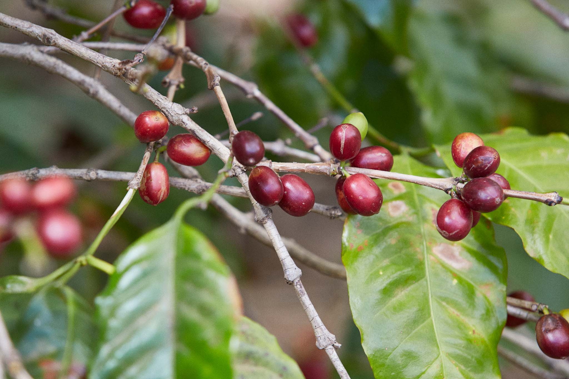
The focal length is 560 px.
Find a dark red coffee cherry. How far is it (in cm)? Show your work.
Position in the image: (60, 232)
Edges: (49, 210), (70, 255)
Size in pixels = √((70 − 49)² + (255 − 210)²) = 50 px
True size ≈ 1.7 cm
Depth = focal length × true size ÷ size in pixels = 560 × 1.7 ÷ 50 = 19.0 cm
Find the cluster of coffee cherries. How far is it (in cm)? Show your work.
Position in the image: (474, 188)
Edges: (457, 240), (483, 142)
Size in pixels = √((483 − 457)² + (240 − 142)²) = 101 px
True size ≈ 2.9 cm
Depth = focal length × true size ÷ size in pixels = 560 × 2.9 ÷ 101 = 16.1 cm
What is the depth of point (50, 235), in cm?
18.9
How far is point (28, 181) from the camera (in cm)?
19.1
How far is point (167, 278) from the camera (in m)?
0.143
